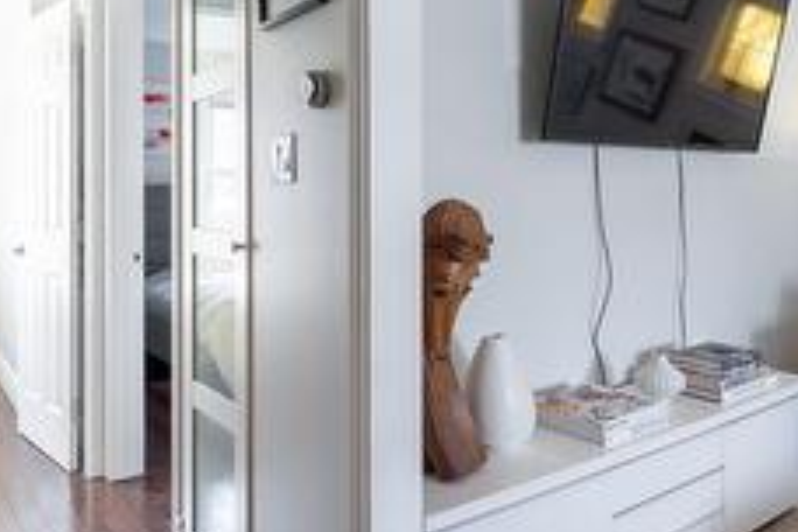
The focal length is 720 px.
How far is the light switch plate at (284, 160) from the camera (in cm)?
173.5
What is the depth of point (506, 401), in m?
1.970
